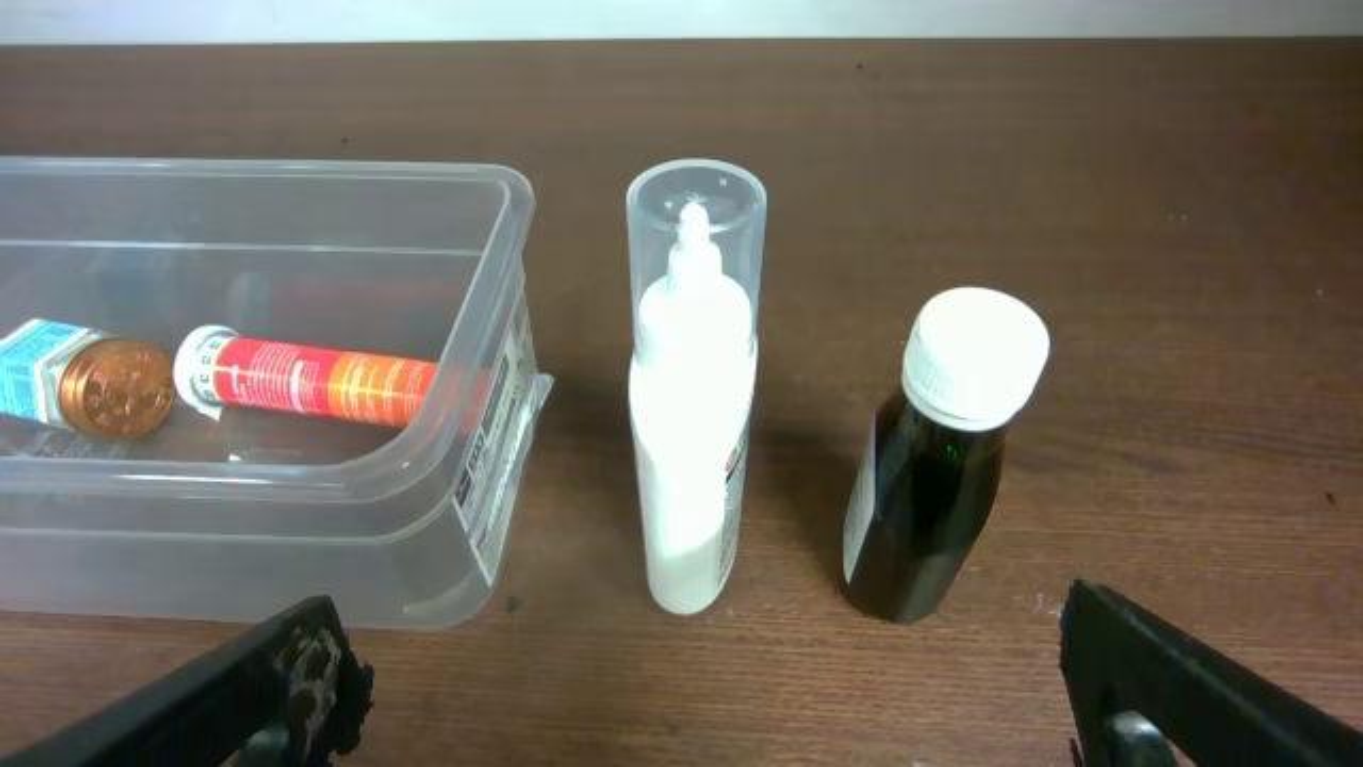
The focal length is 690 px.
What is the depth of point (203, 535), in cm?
17.9
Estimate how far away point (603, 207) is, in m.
0.397
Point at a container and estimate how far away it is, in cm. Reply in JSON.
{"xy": [243, 512], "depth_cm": 16.5}
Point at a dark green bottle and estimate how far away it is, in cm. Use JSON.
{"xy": [976, 350], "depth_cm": 15.4}
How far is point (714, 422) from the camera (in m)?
0.163
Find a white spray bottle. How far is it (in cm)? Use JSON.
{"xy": [697, 199], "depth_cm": 15.0}
